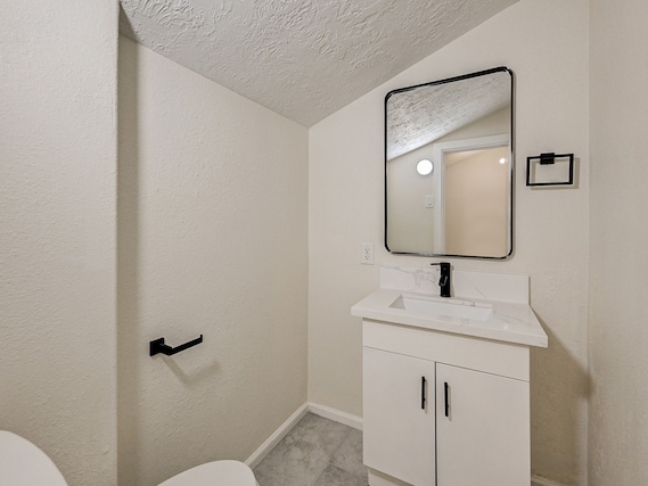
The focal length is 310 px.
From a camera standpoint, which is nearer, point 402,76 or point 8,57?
point 8,57

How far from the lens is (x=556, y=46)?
144cm

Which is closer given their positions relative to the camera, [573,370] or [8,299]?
[8,299]

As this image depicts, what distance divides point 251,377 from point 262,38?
61.3 inches

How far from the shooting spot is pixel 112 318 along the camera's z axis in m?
0.92

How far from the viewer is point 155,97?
43.6 inches

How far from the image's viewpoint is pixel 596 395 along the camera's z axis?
1.32 m

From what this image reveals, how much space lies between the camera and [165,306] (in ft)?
3.80

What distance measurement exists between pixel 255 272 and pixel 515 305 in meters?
1.29

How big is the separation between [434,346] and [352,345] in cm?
73

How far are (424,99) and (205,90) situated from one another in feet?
3.73

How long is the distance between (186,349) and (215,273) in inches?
13.1

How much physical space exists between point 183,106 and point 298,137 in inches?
32.5

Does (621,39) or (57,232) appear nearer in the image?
(57,232)

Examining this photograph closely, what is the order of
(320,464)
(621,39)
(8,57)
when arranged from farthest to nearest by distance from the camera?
1. (320,464)
2. (621,39)
3. (8,57)

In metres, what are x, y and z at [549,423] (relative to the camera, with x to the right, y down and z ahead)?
(1.07, 0.86, 1.49)

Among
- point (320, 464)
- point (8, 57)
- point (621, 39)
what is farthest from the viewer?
point (320, 464)

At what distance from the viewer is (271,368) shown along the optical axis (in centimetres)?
174

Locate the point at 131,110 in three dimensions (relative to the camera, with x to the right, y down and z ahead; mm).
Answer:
(-655, -449, 1035)

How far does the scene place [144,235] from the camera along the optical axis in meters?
1.08

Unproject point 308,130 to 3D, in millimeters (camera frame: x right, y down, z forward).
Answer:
(-106, -736, 2014)

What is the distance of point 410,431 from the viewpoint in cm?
135

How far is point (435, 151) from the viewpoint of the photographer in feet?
5.51
